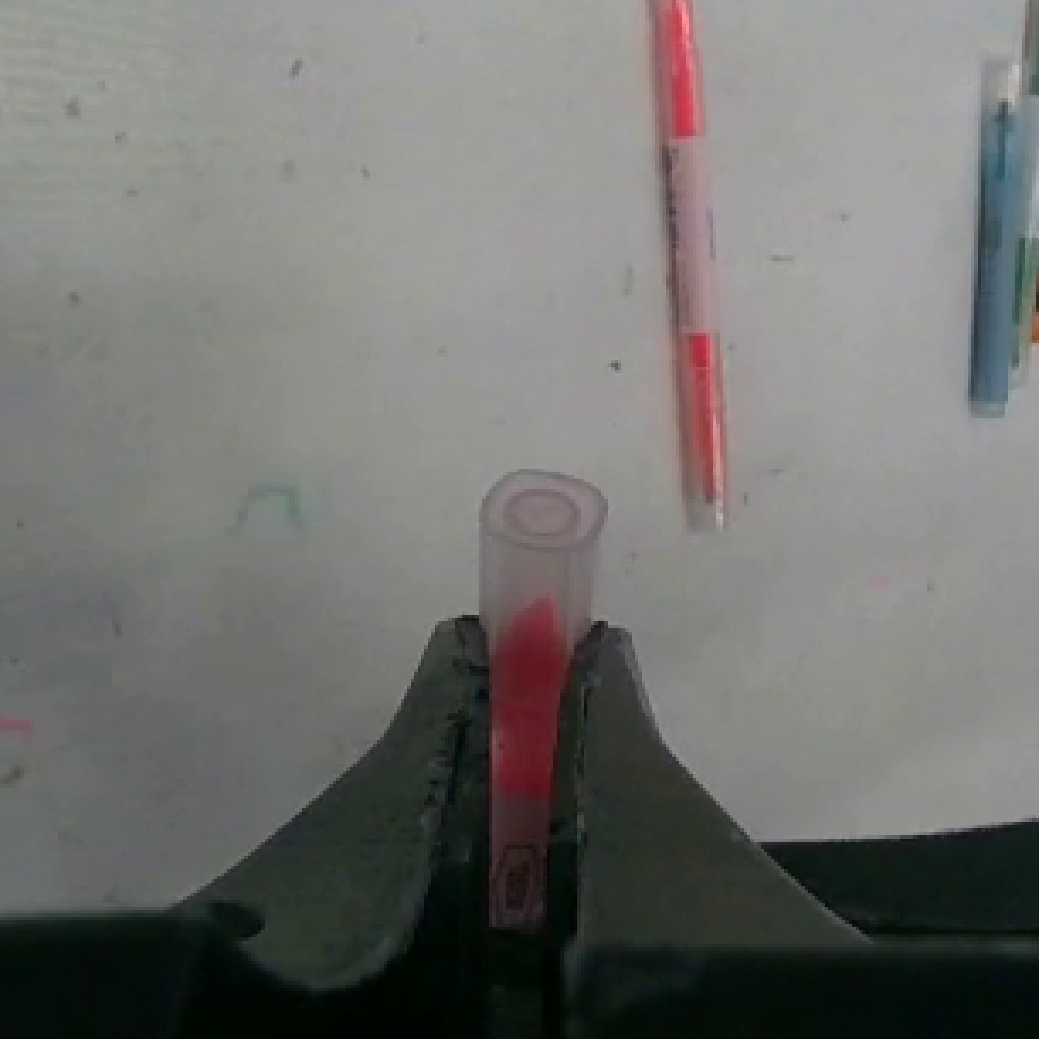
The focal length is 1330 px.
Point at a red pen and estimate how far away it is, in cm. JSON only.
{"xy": [680, 49], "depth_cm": 31.6}
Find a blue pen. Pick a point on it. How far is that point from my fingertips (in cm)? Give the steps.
Where the fingertips would meet: at (549, 644), depth ≈ 14.8 cm
Blue pen: at (1003, 195), depth ≈ 44.0 cm
Ahead = object depth − fingertip depth = 44.0 − 14.8 = 29.2 cm
Right of the fingertips ≈ 13.5 cm
Down from the fingertips ≈ -10.1 cm
Distance = √(ahead² + right² + down²) = √(29.2² + 13.5² + (-10.1)²) = 33.7 cm
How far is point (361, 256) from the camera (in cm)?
26.0
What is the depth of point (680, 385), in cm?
33.6
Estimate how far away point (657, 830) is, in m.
0.09
